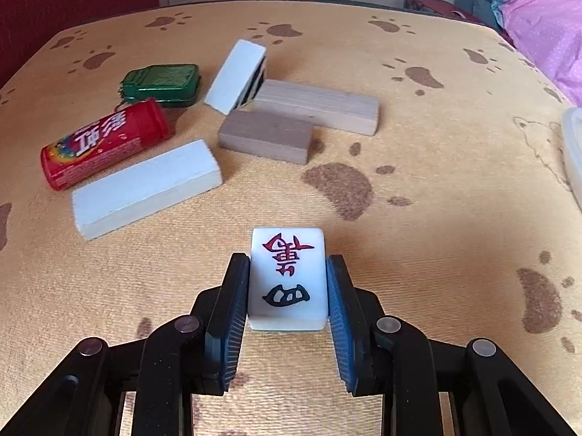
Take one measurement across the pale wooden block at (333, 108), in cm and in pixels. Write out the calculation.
Real span ≈ 8.8 cm
Endpoints: (257, 94), (378, 117)
Apparent span = √((378 − 257)² + (117 − 94)²) = 123 px
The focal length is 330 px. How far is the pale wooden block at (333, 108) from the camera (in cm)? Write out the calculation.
Depth = focal length × real span ÷ apparent span = 330 × 8.8 ÷ 123 = 23.6 cm
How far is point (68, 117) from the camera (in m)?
0.24
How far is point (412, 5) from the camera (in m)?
1.29
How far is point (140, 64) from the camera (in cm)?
29.5
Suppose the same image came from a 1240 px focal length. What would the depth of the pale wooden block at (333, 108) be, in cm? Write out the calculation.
Depth = focal length × real span ÷ apparent span = 1240 × 8.8 ÷ 123 = 88.7 cm
